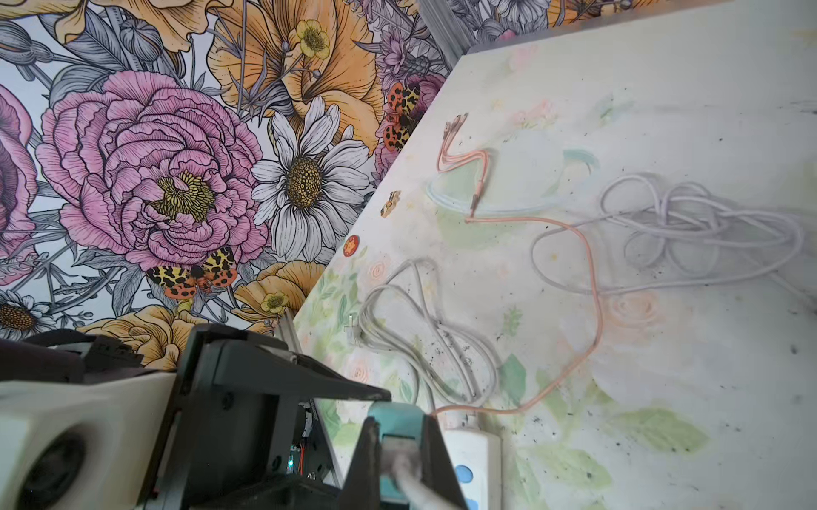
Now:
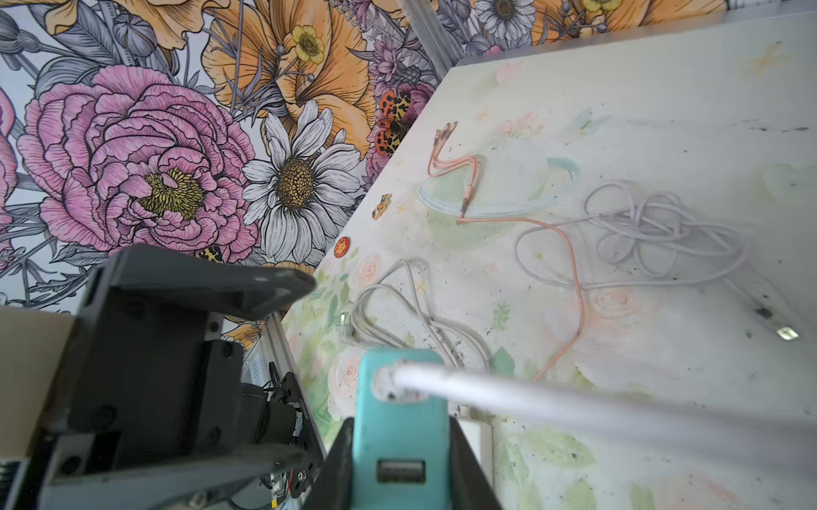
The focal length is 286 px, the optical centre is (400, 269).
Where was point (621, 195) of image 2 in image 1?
[643, 190]
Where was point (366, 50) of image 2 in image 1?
[372, 42]
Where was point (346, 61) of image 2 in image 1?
[352, 55]
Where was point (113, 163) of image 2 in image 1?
[126, 168]
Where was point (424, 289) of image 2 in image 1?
[432, 291]
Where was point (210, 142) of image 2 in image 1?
[218, 144]
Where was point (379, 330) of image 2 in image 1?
[387, 332]
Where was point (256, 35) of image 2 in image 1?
[261, 32]
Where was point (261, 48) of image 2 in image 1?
[265, 45]
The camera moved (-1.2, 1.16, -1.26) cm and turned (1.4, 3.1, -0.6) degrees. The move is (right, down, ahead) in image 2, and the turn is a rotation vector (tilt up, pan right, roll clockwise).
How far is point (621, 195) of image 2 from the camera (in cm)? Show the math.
In image 1: (643, 190)
Lens distortion: small
With the camera's turn undone = (643, 190) rotated by (-1.4, -3.1, 0.6) degrees = (617, 203)
Shift in y = 203 - 195 = 8 px, too small to triangulate
Depth ≈ 31.5 cm
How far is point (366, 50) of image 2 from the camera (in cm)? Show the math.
In image 1: (372, 42)
Lens distortion: small, but non-square pixels can throw off triangulation
Depth ≈ 62.2 cm
